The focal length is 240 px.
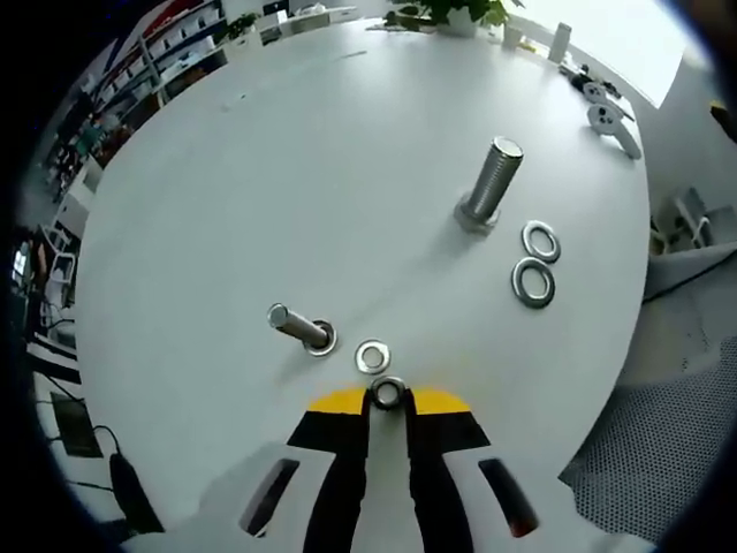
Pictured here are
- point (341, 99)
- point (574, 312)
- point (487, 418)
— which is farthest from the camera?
point (341, 99)

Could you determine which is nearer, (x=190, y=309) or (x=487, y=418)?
(x=487, y=418)

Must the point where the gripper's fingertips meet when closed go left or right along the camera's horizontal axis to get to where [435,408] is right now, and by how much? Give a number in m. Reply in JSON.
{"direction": "right", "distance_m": 0.023}

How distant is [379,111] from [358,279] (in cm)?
19.7

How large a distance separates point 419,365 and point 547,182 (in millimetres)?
203

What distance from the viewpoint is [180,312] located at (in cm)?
14.1

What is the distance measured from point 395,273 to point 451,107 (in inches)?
8.77

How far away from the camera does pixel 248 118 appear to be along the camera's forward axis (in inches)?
9.26

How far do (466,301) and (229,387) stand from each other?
161 mm

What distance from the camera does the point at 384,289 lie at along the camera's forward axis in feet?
0.477

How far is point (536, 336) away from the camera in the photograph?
132 millimetres

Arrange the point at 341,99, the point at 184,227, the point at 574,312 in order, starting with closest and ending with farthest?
the point at 574,312 → the point at 184,227 → the point at 341,99

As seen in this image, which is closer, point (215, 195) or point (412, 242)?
point (412, 242)

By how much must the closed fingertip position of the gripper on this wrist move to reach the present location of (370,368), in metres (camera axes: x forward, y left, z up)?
(0.004, 0.005, 0.002)

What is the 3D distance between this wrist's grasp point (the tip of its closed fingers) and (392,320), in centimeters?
3.2

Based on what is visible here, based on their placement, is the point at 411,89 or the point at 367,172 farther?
the point at 411,89

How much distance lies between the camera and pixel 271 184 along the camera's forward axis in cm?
18.0

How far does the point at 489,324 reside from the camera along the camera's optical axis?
13.6cm

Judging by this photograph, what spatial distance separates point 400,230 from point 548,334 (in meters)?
0.123

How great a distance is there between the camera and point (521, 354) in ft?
0.422

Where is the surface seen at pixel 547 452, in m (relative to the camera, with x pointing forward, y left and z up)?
(0.102, -0.107, -0.112)

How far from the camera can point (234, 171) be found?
192 mm

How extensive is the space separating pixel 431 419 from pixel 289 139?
0.844ft

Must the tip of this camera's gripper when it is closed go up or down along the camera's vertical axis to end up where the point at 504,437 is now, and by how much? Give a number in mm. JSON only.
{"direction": "down", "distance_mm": 43}

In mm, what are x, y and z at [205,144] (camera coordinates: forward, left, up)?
(222, 240, 183)

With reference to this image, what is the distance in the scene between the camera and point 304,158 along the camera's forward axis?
0.191m

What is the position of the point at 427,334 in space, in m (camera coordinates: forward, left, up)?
(0.135, -0.025, -0.031)
